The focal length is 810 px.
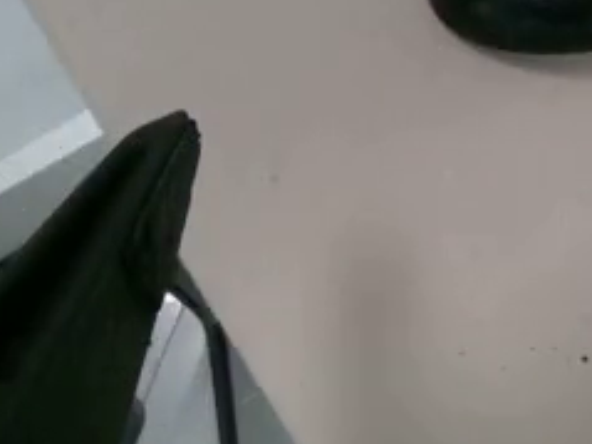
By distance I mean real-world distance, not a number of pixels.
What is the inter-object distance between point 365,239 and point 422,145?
30 millimetres

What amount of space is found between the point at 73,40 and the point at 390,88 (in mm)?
86

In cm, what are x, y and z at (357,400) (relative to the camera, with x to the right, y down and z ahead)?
(1.7, 4.7, 21.6)

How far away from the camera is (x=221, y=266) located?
221mm

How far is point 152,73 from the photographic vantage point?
22.7cm

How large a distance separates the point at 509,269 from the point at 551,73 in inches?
2.27

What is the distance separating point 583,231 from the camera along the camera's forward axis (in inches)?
8.53

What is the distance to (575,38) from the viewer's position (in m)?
0.20

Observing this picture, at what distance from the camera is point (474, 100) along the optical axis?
0.726 ft

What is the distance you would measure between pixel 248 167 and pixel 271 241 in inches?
0.83

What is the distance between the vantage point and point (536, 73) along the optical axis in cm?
22.1

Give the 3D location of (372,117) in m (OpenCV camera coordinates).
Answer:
(0.021, -0.029, 0.222)

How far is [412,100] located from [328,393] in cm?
8.2

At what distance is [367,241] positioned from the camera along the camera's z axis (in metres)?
0.22

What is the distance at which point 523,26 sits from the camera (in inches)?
8.07

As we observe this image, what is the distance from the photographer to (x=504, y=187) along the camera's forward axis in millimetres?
219

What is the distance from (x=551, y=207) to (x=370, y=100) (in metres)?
0.06

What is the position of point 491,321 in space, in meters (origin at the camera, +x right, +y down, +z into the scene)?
(0.053, 0.027, 0.216)
